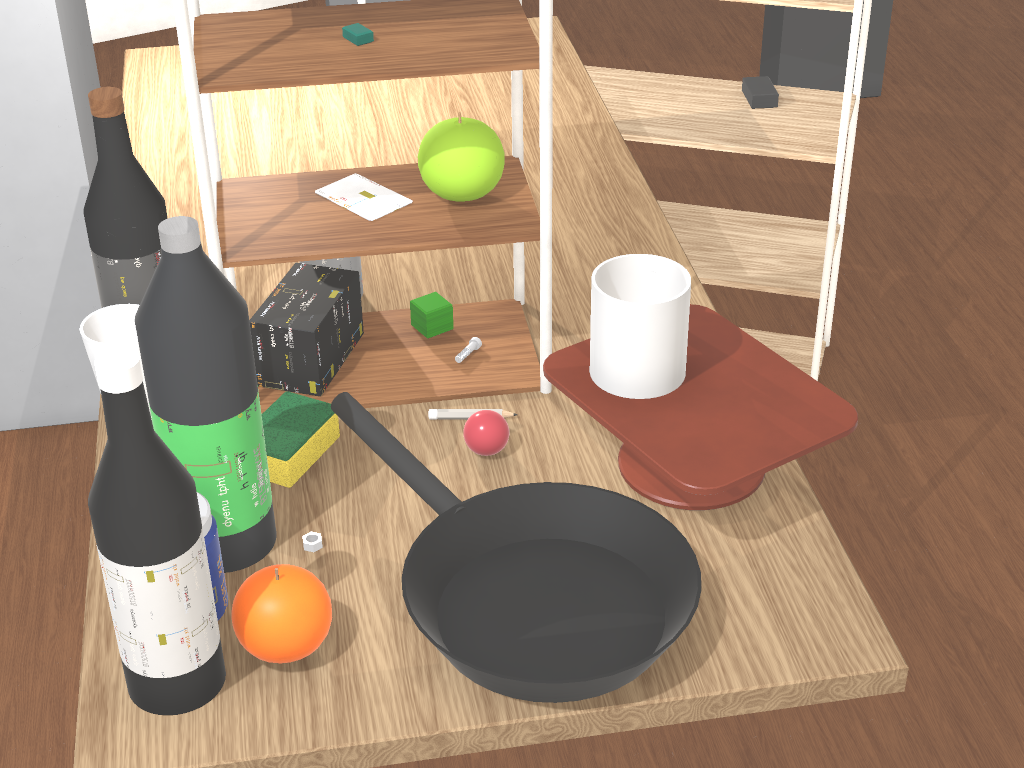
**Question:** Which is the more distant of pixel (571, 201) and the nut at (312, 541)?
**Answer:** My answer is pixel (571, 201).

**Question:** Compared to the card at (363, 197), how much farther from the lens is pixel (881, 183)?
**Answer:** 2.09m behind.

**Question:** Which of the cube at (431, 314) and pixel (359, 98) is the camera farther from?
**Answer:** My answer is pixel (359, 98).

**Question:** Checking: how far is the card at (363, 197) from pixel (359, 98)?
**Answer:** Somewhere around 0.65m.

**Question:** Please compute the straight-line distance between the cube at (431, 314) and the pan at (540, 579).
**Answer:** Roughly 0.39m in a straight line.

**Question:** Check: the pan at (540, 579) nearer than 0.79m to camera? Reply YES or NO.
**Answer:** NO.

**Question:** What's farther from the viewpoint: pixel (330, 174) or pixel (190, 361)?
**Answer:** The farther one is pixel (330, 174).

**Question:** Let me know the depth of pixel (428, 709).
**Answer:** Approximately 1.19m.

